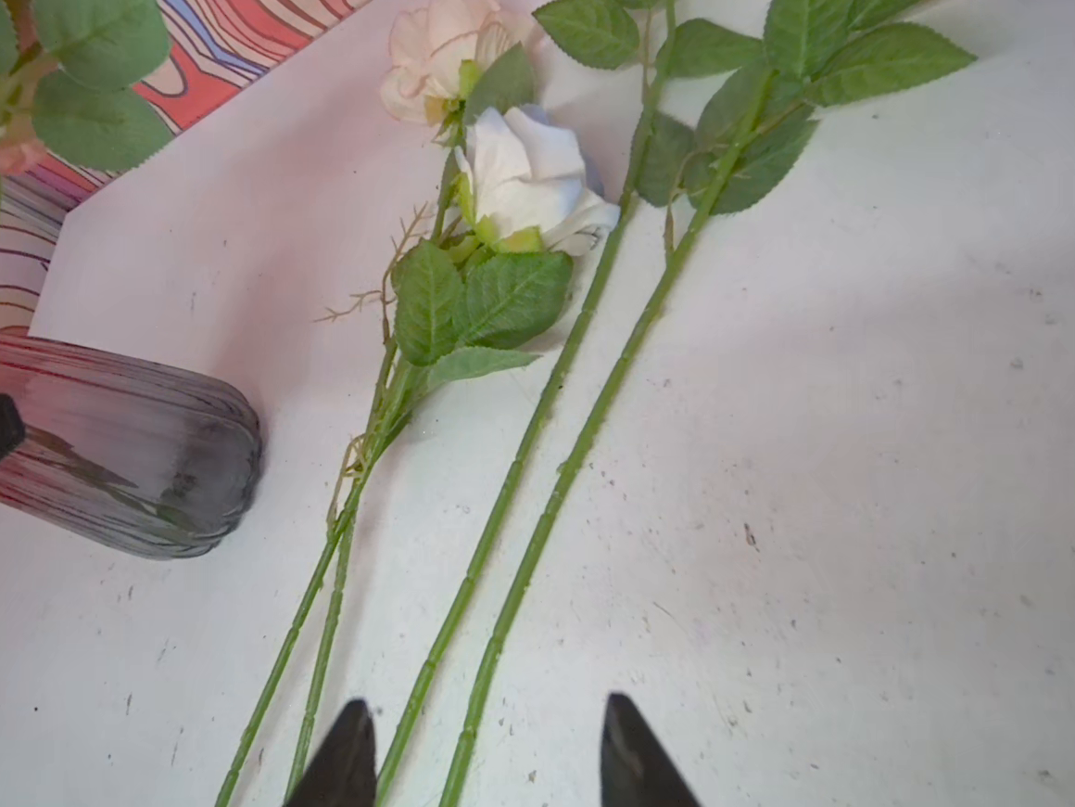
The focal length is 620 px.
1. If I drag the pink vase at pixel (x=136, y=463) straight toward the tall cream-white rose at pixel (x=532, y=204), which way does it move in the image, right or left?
Right.
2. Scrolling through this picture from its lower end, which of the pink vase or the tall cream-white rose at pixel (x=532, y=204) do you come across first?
The pink vase.
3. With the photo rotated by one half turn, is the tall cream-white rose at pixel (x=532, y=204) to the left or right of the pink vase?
Left.
